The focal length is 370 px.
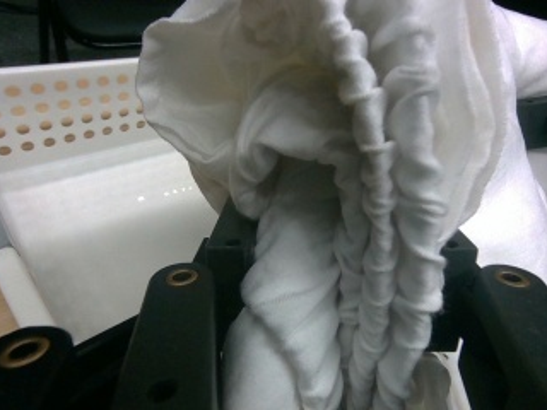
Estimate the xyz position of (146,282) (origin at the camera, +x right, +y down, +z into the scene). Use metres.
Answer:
(-0.089, 0.055, 0.265)

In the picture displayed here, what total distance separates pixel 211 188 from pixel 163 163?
0.258 m

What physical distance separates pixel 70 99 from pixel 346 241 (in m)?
0.286

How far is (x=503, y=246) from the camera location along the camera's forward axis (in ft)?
0.358

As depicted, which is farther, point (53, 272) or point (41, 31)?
point (41, 31)

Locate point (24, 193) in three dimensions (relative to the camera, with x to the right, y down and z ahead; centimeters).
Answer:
(-18.8, -0.8, 28.7)

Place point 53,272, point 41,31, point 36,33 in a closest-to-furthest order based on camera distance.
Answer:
1. point 53,272
2. point 41,31
3. point 36,33

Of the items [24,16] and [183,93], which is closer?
[183,93]

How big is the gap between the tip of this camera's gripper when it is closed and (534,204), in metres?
0.086

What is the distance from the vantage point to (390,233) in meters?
0.063

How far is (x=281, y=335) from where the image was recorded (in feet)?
0.223

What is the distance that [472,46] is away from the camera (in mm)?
64

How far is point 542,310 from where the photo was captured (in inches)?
2.31

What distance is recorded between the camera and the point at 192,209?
0.319 meters

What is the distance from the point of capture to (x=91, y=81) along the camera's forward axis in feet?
0.945

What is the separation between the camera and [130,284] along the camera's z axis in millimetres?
261

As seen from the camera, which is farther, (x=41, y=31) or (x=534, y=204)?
(x=41, y=31)

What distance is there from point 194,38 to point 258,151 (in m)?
0.031

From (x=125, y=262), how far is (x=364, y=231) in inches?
9.46

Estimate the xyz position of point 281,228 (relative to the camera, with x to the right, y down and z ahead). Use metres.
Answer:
(0.002, 0.005, 0.079)

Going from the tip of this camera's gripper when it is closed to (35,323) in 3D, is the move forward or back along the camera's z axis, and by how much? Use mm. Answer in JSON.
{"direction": "forward", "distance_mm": 39}

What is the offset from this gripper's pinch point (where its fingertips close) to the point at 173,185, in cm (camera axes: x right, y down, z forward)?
(-10.3, -2.5, 21.9)

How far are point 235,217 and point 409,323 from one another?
0.044 meters

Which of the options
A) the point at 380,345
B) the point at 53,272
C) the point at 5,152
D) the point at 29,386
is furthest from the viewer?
the point at 5,152

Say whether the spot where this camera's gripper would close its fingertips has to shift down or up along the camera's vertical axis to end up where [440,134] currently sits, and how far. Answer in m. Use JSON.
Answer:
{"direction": "up", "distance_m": 0.020}

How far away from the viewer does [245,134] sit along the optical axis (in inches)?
3.04

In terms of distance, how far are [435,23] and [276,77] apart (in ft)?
0.102
